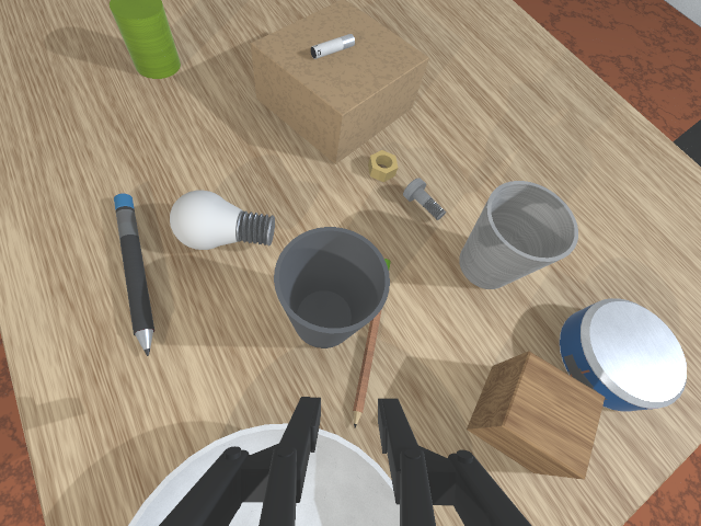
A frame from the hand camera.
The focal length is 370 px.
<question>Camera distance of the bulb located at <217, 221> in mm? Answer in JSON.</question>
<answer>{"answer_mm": 278}</answer>
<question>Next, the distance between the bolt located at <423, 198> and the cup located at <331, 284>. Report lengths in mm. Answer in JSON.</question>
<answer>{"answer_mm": 124}</answer>
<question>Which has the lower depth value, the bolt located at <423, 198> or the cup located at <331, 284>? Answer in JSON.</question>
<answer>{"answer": "cup"}</answer>
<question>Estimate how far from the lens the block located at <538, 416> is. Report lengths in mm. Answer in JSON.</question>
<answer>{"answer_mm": 230}</answer>
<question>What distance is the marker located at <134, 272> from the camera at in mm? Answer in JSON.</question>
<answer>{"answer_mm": 279}</answer>
